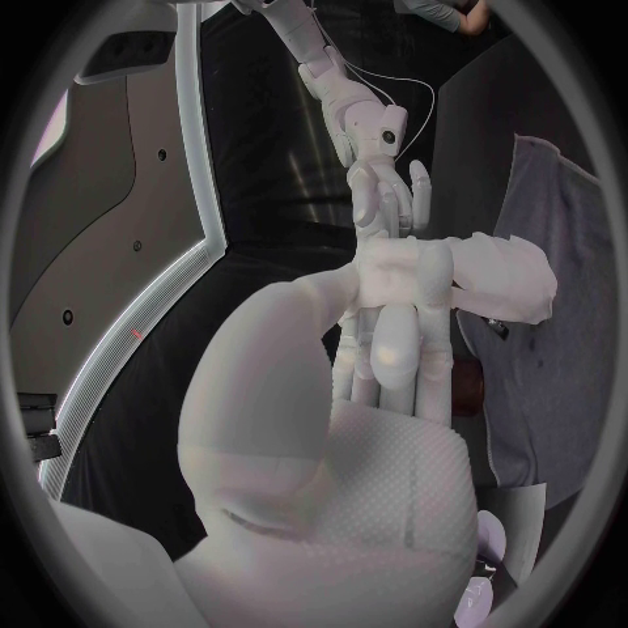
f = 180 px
How far is point 191,332 from where the picture was taken?
94.0 centimeters.
I'm wondering how far point 208,202 is from point 254,143.
52.7 centimeters.
quick q: point 208,202 under 50 centimeters from the cam?
No.
Distance between point 291,192 and point 213,271 please
81.0 centimeters.
For this image, determine the depth of point 254,143.
88.3 centimeters.
